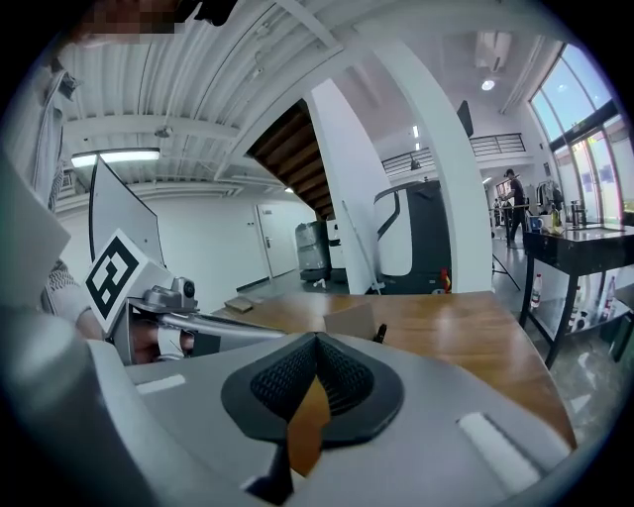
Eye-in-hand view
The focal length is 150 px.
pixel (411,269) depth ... 114 cm
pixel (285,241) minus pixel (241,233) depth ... 88 cm
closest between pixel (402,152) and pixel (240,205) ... pixel (240,205)
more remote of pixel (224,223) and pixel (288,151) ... pixel (224,223)
